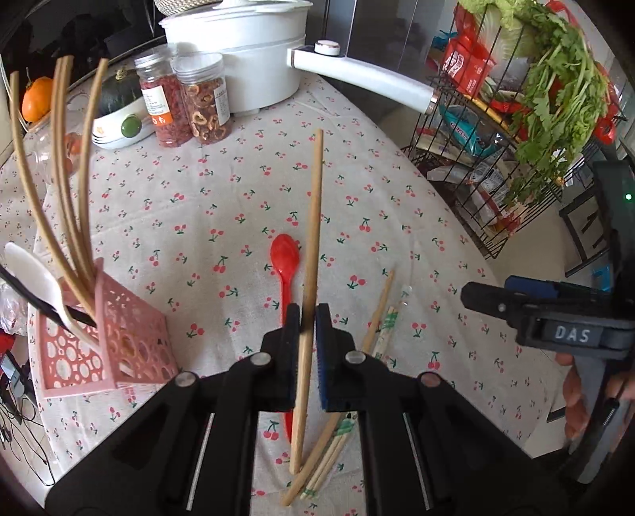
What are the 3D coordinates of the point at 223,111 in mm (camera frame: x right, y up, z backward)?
(-107, 178, -264)

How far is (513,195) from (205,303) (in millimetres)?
394

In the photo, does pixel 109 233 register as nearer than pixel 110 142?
Yes

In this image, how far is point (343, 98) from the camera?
376mm

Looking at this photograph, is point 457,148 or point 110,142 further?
point 457,148

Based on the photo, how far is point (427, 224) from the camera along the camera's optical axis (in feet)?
0.841

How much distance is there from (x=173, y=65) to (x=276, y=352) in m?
0.317

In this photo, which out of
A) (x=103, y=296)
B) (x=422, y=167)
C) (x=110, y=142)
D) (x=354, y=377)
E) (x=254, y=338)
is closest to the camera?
(x=354, y=377)

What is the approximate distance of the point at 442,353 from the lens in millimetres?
185

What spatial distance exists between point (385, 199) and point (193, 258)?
8.55 inches

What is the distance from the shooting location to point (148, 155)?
0.918ft

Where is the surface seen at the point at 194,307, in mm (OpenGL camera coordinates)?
(-100, -51, -196)

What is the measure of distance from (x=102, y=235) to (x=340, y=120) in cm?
37.2

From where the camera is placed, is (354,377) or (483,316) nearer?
(354,377)

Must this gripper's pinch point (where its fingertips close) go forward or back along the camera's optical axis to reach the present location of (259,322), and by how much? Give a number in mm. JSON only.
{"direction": "forward", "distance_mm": 65}

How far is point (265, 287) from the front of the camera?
0.212 metres

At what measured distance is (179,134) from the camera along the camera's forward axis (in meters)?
0.280

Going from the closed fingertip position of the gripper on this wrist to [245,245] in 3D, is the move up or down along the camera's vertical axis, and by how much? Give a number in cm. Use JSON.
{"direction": "up", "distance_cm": 3.9}

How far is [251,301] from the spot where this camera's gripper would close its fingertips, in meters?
0.088

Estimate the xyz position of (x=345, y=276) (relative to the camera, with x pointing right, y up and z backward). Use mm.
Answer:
(35, -24, -222)

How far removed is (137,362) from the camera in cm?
11.2

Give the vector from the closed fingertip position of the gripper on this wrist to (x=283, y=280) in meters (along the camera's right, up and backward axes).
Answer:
(-0.020, 0.008, -0.082)

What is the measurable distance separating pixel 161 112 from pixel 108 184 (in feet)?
0.413

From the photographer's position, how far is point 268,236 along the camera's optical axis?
0.237 meters

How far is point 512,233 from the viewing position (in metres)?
0.317

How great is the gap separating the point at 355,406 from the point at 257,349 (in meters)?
0.136

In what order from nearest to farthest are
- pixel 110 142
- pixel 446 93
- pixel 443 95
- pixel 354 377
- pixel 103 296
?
pixel 354 377, pixel 103 296, pixel 110 142, pixel 446 93, pixel 443 95
